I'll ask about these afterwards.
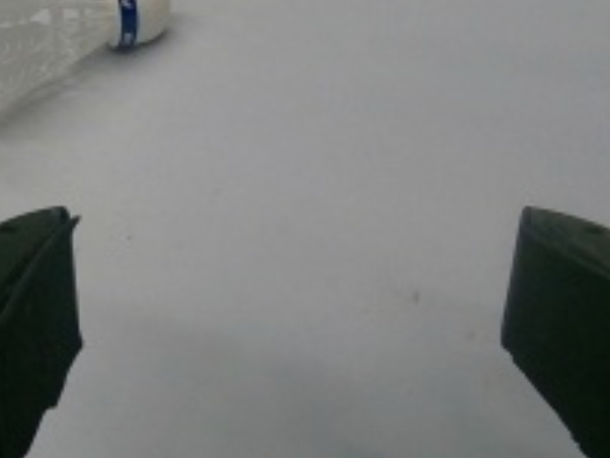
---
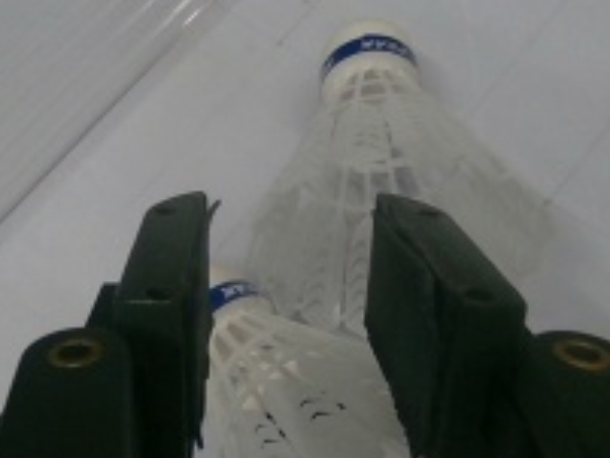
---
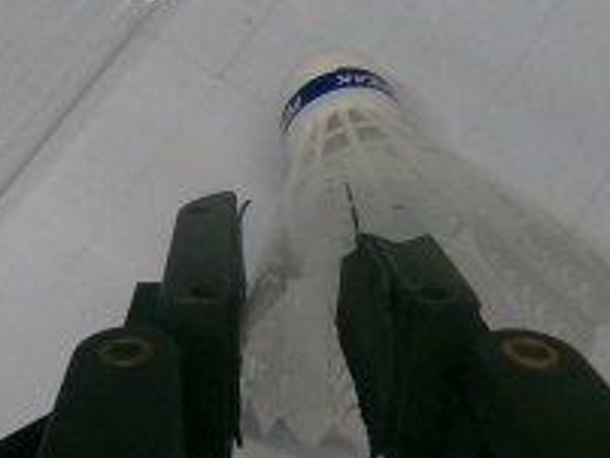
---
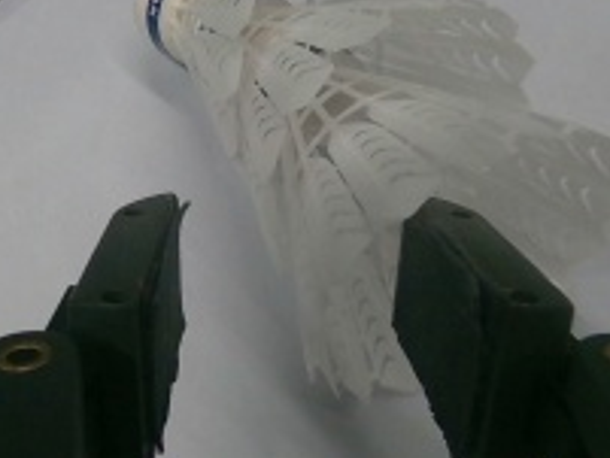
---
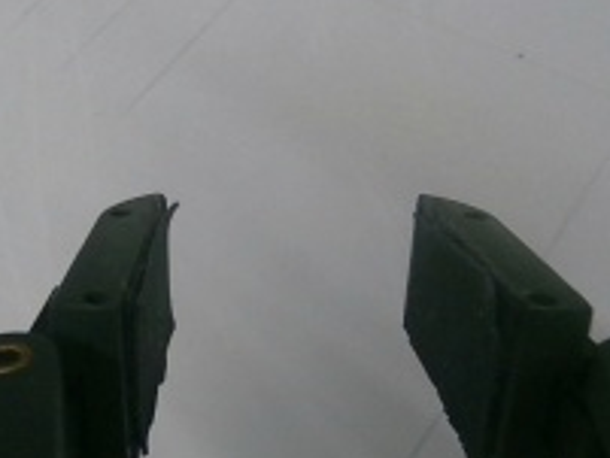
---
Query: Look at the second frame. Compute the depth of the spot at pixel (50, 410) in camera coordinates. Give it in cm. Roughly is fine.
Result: 6
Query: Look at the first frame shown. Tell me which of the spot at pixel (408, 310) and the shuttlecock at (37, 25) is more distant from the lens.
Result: shuttlecock at (37, 25)
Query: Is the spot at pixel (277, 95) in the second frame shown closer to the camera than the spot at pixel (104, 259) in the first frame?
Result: no
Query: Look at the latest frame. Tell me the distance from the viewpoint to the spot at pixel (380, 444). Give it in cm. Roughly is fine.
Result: 15
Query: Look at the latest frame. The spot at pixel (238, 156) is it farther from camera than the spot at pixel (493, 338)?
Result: yes
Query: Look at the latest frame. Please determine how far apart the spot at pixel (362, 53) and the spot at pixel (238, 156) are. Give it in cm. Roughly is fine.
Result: 5
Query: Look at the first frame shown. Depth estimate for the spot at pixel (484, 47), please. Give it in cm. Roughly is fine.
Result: 21
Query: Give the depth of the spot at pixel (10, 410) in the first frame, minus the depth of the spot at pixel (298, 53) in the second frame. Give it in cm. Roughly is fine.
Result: -13
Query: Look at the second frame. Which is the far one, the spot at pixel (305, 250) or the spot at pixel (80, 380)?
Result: spot at pixel (305, 250)
